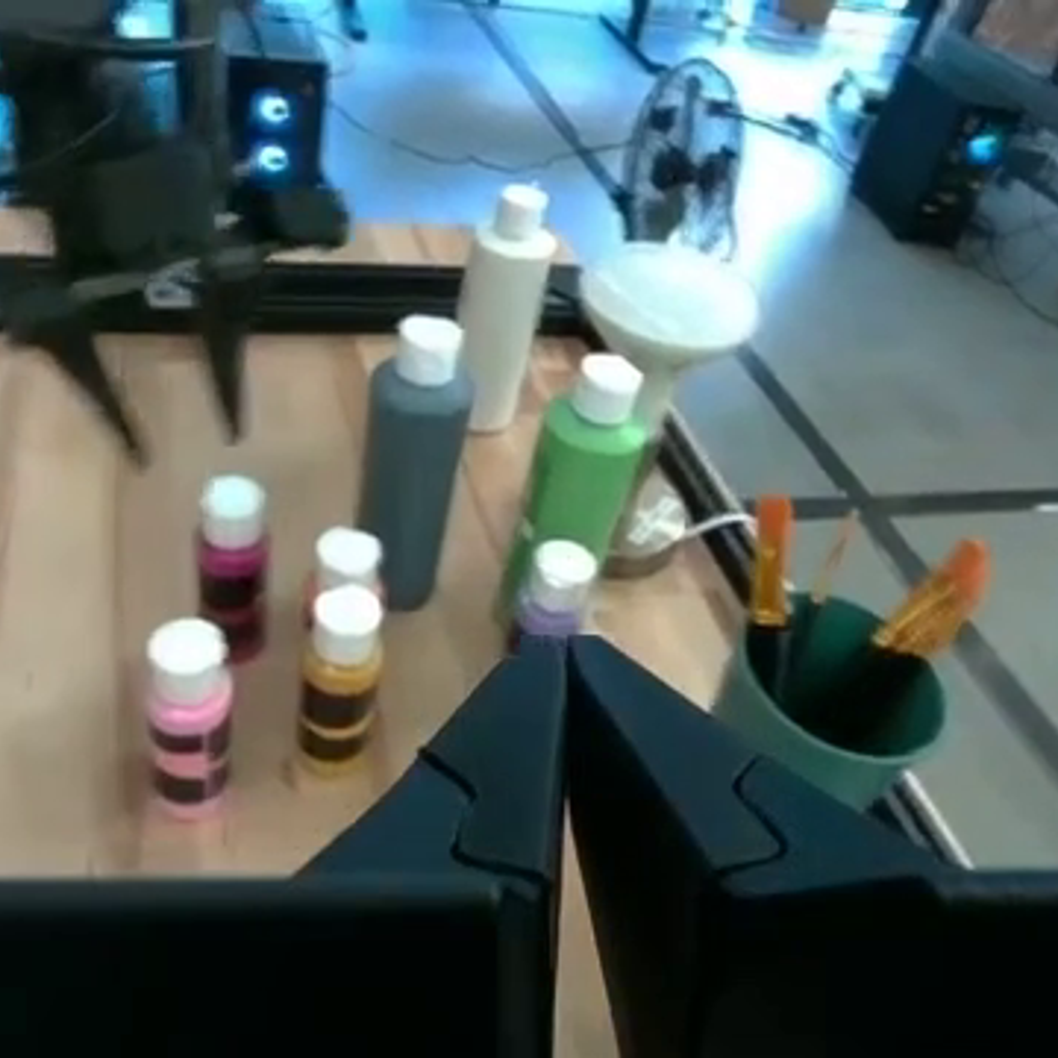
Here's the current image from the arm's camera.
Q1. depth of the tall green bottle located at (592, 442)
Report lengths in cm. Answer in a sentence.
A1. The depth of the tall green bottle located at (592, 442) is 43.6 centimeters.

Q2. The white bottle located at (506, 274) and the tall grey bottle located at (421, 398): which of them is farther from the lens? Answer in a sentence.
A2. Of the white bottle located at (506, 274) and the tall grey bottle located at (421, 398), the one sitting further away is the white bottle.

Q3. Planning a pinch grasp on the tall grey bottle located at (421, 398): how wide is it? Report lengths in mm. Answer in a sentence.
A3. The tall grey bottle located at (421, 398) has a width of 44 millimeters.

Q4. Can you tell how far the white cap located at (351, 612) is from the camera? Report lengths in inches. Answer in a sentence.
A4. The white cap located at (351, 612) has a depth from the camera of 15.2 inches.

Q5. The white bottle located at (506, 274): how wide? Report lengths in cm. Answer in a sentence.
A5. The breadth of the white bottle located at (506, 274) is about 5.1 centimeters.

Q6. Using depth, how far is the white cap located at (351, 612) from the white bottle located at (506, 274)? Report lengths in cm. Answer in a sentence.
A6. The segment joining the white cap located at (351, 612) and the white bottle located at (506, 274) has a length of 27.0 centimeters.

